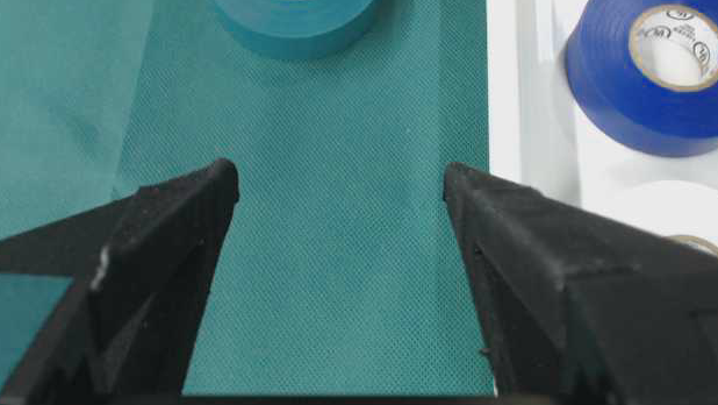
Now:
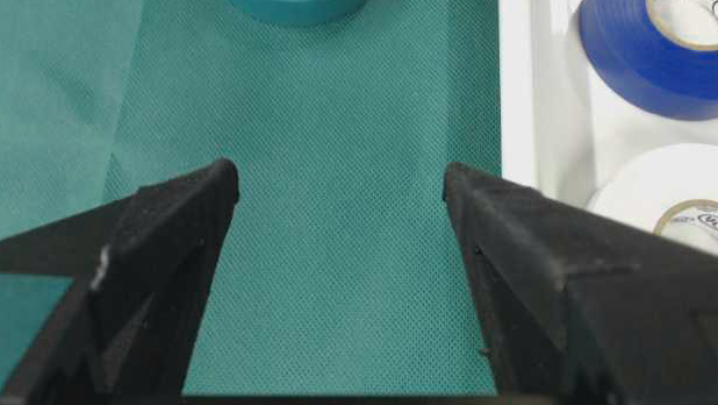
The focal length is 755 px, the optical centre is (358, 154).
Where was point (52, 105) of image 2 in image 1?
[56, 139]
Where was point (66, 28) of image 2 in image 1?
[70, 65]
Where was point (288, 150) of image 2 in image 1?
[285, 184]
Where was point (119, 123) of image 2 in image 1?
[120, 158]
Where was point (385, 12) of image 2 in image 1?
[378, 51]
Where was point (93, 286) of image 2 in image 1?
on the gripper
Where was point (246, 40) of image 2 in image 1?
[245, 77]
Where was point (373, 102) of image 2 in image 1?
[367, 139]
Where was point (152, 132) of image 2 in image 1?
[153, 166]
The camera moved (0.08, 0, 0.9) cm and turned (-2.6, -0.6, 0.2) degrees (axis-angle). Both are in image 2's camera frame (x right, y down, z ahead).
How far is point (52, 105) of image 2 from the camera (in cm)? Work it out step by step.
Match in image 1: (56, 139)
Lens distortion: small
With the camera's turn undone = (56, 139) rotated by (2.6, 0.6, -0.2) degrees = (64, 106)
Shift in x = 64 - 52 = 12 px
Pixels from centre = 64 - 358 = -294 px
Depth = (focal length * move right - pixels from centre * move ahead) / shift = (755 * 0.08 - (-294) * 0.9) / 12 = (60.4 - (-264.6)) / 12 = 325 / 12 = 27.1 cm
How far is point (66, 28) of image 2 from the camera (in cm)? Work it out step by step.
Match in image 1: (70, 65)
Lens distortion: small
With the camera's turn undone = (70, 65) rotated by (2.6, 0.6, -0.2) degrees = (77, 31)
Shift in x = 77 - 66 = 11 px
Pixels from centre = 77 - 358 = -281 px
Depth = (focal length * move right - pixels from centre * move ahead) / shift = (755 * 0.08 - (-281) * 0.9) / 11 = (60.4 - (-252.9)) / 11 = 313.3 / 11 = 28.5 cm
